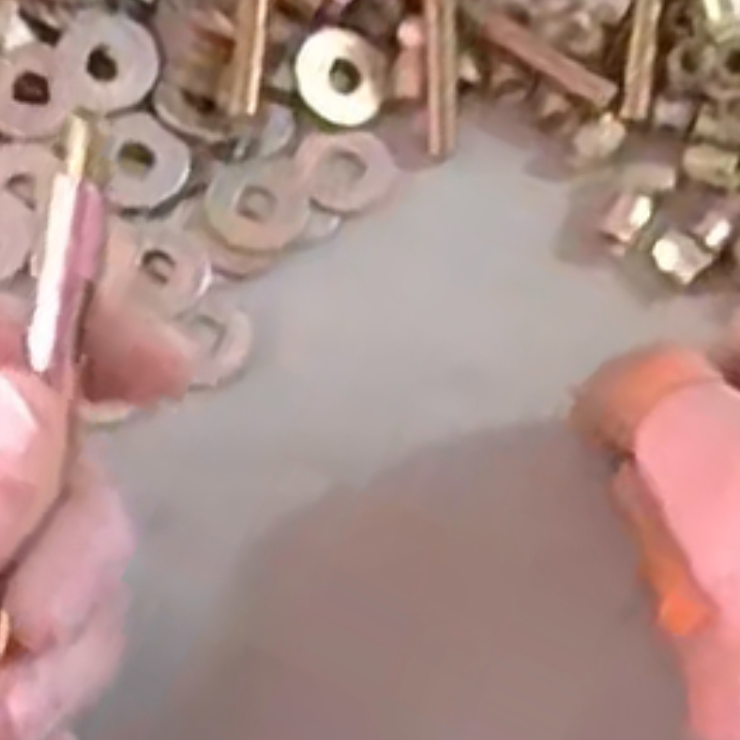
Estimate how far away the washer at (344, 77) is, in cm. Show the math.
Edge pixels: (339, 27), (339, 129)
True size: about 2.2 cm
Size in pixels = 129 - 27 = 102 px
Focal length: about 1760 px
Depth = focal length * true size / size in pixels = 1760 * 2.2 / 102 = 38.0 cm
